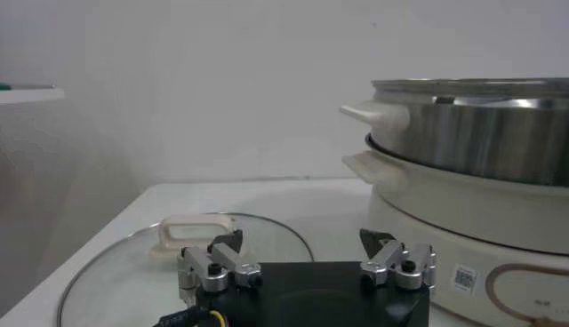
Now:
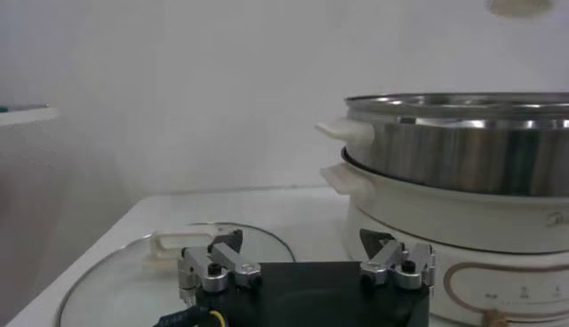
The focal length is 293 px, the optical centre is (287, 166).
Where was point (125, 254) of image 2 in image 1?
[131, 244]
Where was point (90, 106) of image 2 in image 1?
[97, 89]
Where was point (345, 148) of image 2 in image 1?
[370, 135]
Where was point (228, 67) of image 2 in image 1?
[241, 51]
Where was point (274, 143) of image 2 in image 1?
[287, 132]
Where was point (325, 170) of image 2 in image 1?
[349, 158]
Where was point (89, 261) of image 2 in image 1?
[93, 250]
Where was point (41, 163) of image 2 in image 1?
[47, 148]
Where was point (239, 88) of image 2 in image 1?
[252, 73]
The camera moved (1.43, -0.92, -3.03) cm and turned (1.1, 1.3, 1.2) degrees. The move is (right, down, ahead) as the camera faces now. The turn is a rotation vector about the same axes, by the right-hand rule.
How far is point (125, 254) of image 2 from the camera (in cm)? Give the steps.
Same point in image 1: (131, 244)
Lens distortion: small
With the camera's turn undone = (131, 244) rotated by (-1.1, -1.3, -1.2) degrees = (123, 254)
Shift in x = 123 − 125 = -2 px, too small to triangulate
Estimated depth ≈ 43.4 cm
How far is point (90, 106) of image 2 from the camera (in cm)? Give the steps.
Same point in image 1: (97, 89)
Lens distortion: small
With the camera's turn undone = (97, 89) rotated by (-1.1, -1.3, -1.2) degrees = (87, 98)
Shift in y = 98 − 106 = -8 px, too small to triangulate
Estimated depth ≈ 61.0 cm
